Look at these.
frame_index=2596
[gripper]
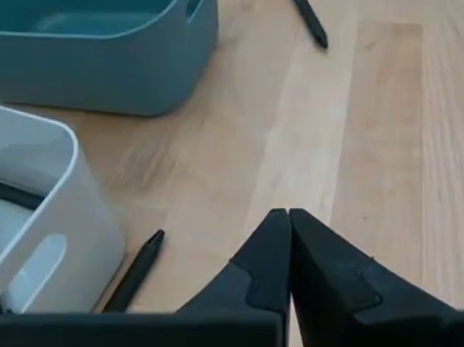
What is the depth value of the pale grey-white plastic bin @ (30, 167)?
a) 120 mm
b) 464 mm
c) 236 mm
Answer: c) 236 mm
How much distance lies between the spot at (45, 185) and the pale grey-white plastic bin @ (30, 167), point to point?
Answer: 16 mm
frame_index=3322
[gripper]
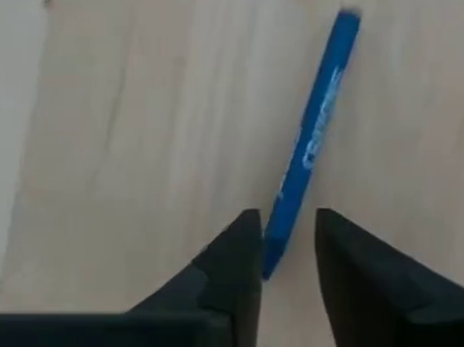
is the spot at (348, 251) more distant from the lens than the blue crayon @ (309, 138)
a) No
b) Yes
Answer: a) No
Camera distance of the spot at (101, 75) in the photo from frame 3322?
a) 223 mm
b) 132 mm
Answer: b) 132 mm
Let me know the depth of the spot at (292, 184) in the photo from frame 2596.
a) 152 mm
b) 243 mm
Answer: b) 243 mm
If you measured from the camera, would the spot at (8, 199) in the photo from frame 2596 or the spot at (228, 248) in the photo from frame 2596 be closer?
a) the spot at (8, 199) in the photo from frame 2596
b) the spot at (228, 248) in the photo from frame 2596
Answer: b) the spot at (228, 248) in the photo from frame 2596
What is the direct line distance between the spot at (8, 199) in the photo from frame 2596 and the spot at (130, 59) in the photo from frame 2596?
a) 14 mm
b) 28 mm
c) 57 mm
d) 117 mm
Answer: d) 117 mm
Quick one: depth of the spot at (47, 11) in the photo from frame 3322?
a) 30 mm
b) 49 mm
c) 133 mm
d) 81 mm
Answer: c) 133 mm
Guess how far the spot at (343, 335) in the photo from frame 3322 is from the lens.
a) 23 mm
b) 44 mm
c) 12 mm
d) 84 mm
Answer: d) 84 mm
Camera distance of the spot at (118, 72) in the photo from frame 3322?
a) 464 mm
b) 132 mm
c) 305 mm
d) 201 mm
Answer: b) 132 mm
